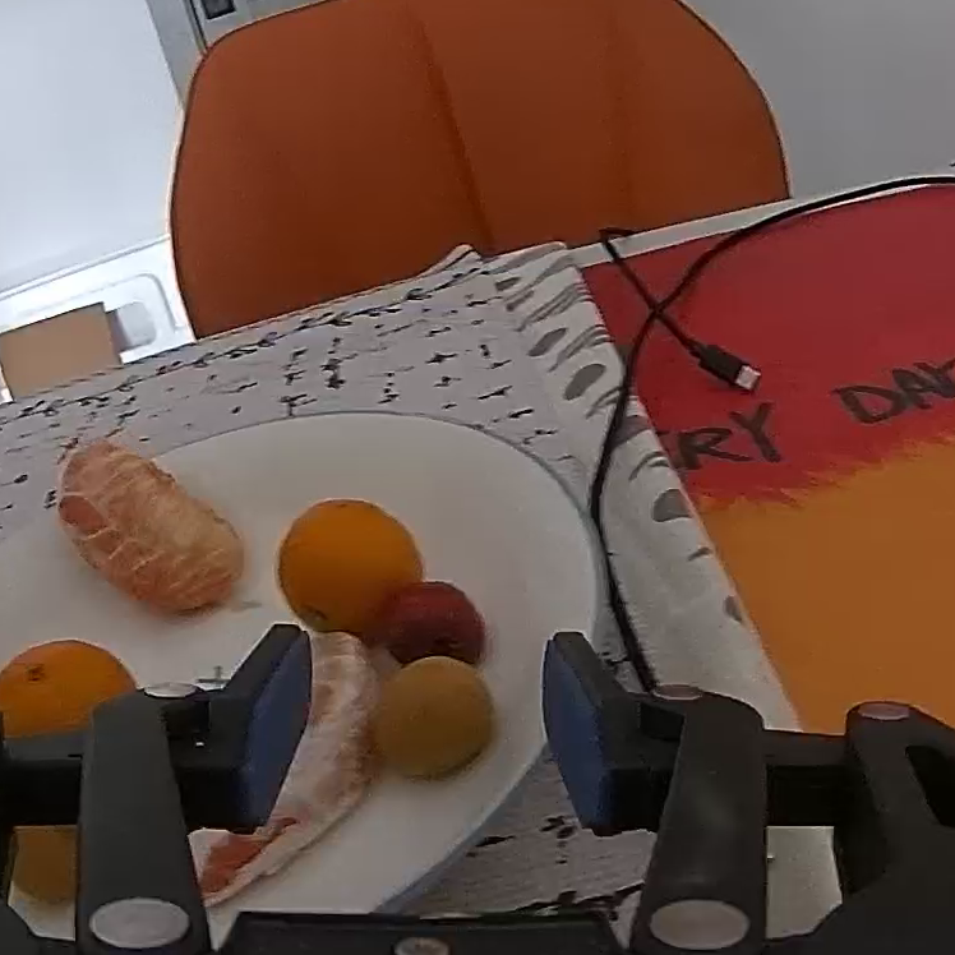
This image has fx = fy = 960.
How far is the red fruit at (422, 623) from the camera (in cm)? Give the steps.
Physical size ~ 2.6 cm
Edges: (375, 623), (483, 623)
Apparent size = 483 - 375 = 108 px
Depth = focal length * physical size / apparent size = 960 * 2.6 / 108 = 23.1 cm
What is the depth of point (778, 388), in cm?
32.9
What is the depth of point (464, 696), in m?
0.198
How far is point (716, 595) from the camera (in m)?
0.223
